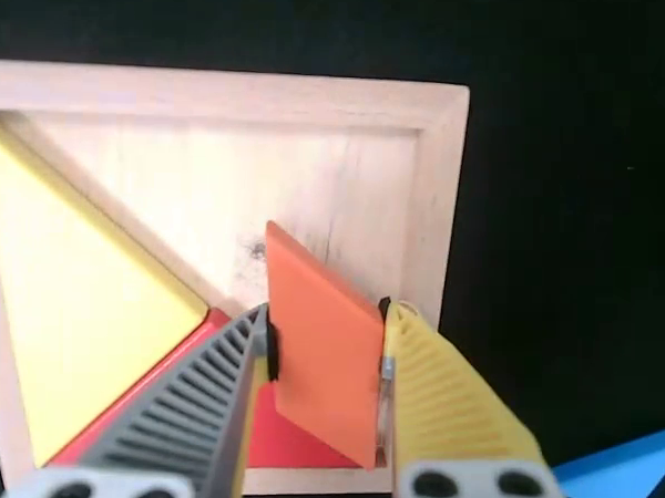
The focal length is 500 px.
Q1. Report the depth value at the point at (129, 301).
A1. 5.1 inches.

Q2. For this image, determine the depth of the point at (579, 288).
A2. 5.8 inches.

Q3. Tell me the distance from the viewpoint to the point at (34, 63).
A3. 4.3 inches.

